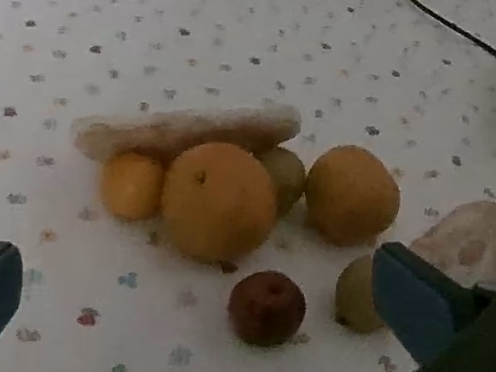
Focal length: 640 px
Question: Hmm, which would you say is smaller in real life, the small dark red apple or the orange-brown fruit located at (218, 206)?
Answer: small dark red apple

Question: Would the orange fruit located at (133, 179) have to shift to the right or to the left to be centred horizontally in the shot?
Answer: right

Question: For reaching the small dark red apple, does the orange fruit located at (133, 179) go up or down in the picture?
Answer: down

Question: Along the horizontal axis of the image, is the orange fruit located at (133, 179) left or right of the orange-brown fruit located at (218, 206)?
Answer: left

